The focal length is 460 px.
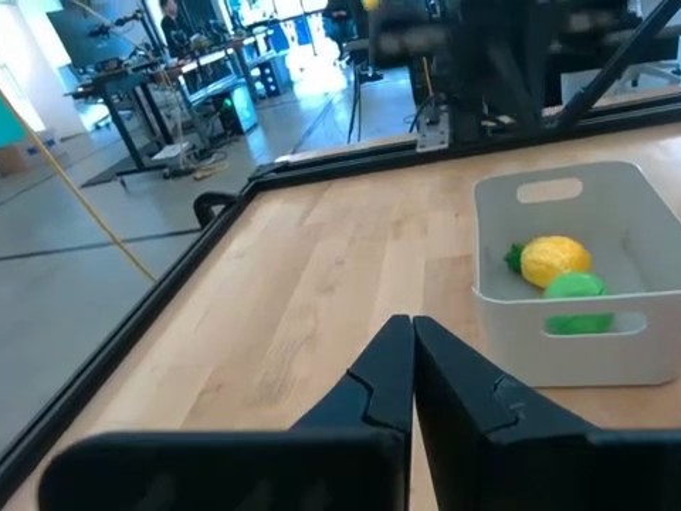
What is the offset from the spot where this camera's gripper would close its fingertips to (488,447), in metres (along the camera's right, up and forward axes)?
(0.001, -0.004, -0.052)

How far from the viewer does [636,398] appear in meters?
0.275

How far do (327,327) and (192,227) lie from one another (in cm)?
284.1

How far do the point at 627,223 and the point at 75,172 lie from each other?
567.5 cm

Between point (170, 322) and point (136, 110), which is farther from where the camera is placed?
point (136, 110)

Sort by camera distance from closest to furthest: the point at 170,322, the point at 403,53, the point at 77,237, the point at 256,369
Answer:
the point at 403,53 → the point at 256,369 → the point at 170,322 → the point at 77,237

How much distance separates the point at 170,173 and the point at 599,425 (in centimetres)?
447.4

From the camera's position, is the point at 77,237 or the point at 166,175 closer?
the point at 77,237

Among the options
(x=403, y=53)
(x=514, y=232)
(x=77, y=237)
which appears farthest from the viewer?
(x=77, y=237)

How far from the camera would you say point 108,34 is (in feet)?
12.632

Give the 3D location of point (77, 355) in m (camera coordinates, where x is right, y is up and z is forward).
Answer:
(-1.174, -0.449, 2.125)

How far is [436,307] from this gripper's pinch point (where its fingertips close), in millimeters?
311

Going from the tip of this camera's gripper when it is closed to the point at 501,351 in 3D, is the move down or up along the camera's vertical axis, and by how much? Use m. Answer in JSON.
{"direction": "down", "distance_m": 0.043}

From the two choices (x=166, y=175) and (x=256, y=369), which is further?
(x=166, y=175)

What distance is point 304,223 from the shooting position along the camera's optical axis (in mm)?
644

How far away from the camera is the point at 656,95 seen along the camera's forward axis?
675 millimetres

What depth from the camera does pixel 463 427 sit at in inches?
2.57

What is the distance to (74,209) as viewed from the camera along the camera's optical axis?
4153 mm

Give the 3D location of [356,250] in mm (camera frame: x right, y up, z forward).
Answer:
(20, 6, 538)

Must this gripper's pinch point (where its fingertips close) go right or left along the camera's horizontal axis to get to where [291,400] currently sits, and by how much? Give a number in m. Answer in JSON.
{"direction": "left", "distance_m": 0.055}

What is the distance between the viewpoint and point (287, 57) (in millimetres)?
4974

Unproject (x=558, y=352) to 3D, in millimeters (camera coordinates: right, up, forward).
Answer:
(136, -61, 277)

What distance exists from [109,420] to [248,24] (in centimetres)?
474.8

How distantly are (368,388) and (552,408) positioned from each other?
27mm

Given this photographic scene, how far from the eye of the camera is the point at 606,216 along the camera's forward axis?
0.406 m

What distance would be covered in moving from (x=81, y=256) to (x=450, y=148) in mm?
3122

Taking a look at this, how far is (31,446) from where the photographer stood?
0.378m
